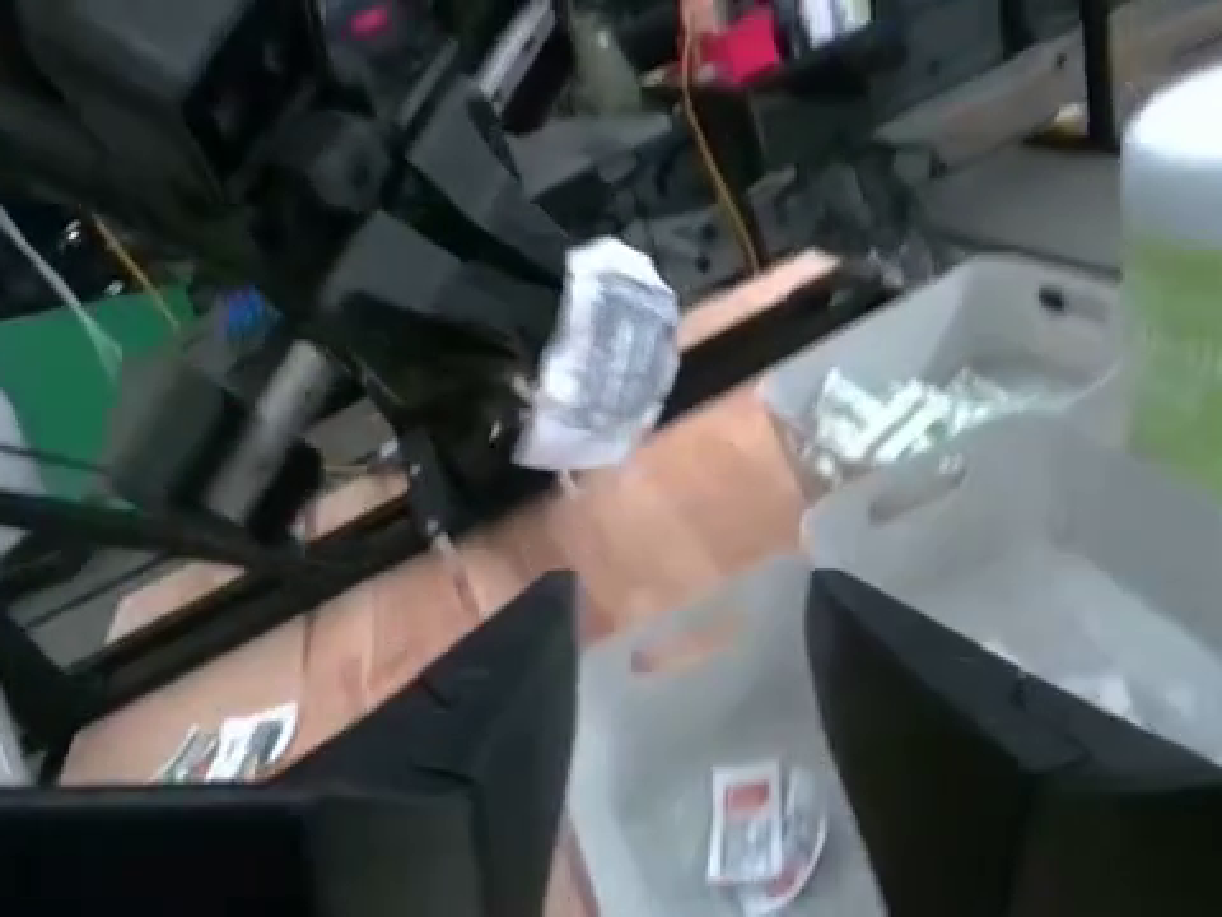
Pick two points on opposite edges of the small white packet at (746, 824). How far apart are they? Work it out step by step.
Real size ≈ 3.1 cm
Edges: (711, 824), (782, 824)
Size in the image = 782 − 711 = 71 px
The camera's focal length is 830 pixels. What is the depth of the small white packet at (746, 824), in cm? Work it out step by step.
Distance = focal length × real size / size in the image = 830 × 3.1 / 71 = 36.2 cm
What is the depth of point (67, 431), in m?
3.03
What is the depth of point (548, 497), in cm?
65.2
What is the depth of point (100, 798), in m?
0.04
